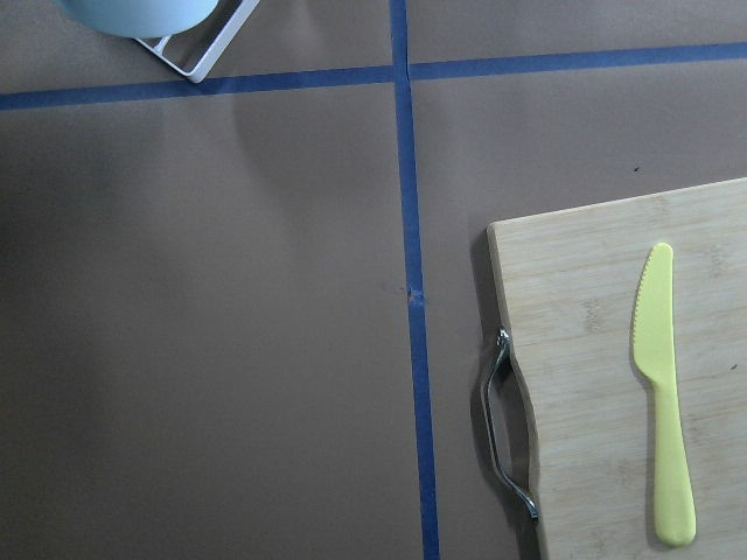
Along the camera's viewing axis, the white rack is 313 mm out.
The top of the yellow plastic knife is 17 mm above the work surface.
